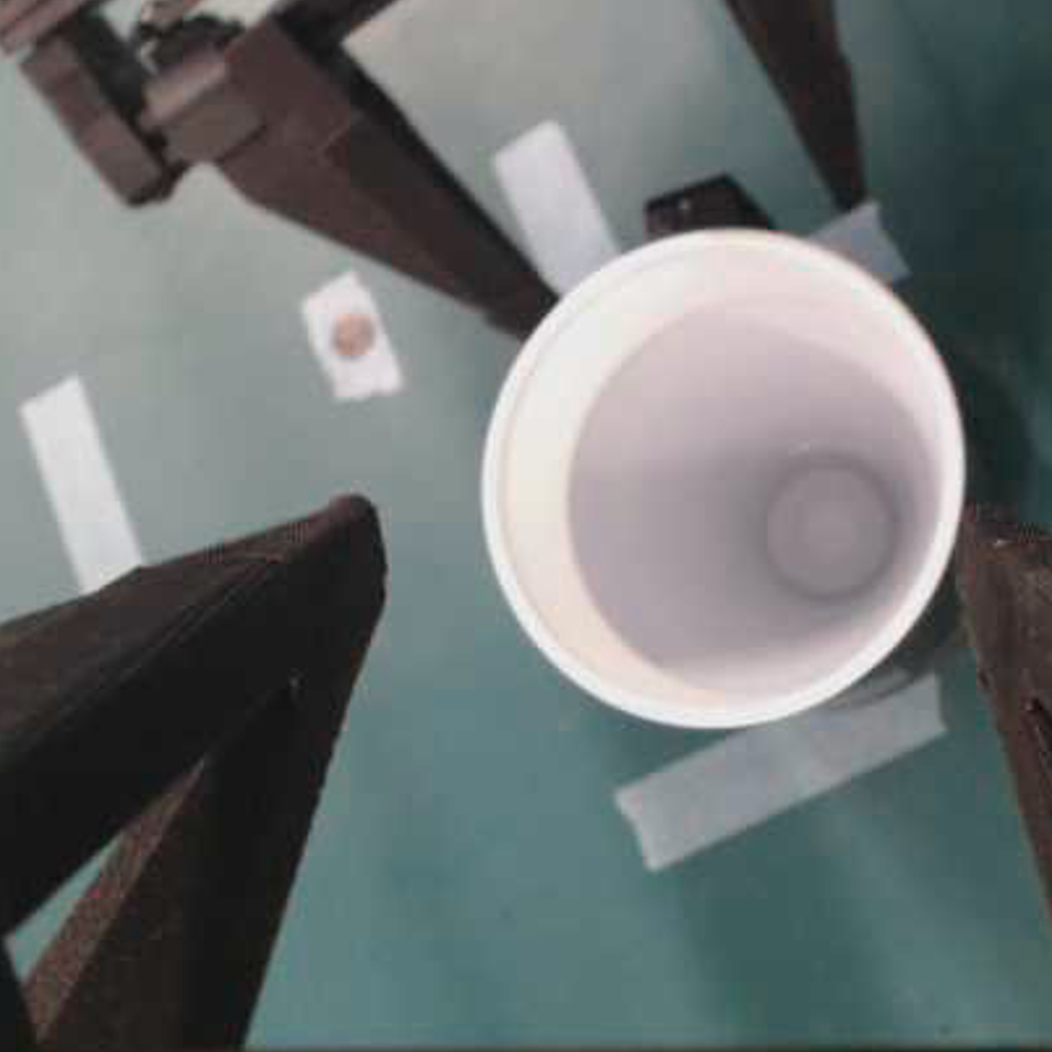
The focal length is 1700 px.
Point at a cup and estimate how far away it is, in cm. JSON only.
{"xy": [734, 476], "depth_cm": 32.6}
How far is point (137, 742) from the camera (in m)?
0.11
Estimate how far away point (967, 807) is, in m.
0.33
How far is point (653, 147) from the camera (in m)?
0.37
